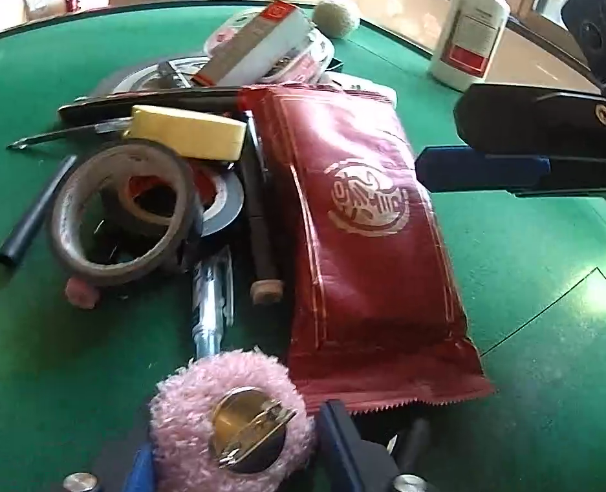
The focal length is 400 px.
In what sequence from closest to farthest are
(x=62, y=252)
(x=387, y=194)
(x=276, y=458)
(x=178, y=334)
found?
(x=276, y=458) → (x=62, y=252) → (x=178, y=334) → (x=387, y=194)

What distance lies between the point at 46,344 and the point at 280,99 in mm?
154

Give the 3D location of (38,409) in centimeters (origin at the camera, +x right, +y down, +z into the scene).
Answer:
(-9.1, 5.5, 10.8)

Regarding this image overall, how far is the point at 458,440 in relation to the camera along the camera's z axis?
136 mm

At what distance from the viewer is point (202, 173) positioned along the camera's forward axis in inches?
6.81

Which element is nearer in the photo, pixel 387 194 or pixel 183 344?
pixel 183 344

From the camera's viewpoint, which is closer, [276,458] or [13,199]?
[276,458]

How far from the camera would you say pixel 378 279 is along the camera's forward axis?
0.146m

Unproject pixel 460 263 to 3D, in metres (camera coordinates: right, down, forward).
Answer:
(0.088, 0.007, 0.212)

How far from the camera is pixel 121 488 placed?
6.6 cm

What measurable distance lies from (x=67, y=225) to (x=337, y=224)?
0.103 metres

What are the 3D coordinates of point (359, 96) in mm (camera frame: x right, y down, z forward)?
(33, -83, 210)

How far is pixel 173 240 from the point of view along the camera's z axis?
0.125 m

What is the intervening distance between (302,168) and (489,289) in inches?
4.80

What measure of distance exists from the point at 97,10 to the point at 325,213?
59.1 cm

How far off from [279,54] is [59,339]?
0.749 ft

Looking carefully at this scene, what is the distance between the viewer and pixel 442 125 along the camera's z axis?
358mm

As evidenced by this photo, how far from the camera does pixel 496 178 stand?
0.479ft

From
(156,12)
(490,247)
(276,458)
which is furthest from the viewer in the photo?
(156,12)

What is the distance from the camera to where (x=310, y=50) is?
0.884ft

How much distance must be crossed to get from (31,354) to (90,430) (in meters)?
0.041

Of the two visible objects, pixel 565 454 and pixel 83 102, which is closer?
pixel 565 454

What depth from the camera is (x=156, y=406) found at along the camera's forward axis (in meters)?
0.095
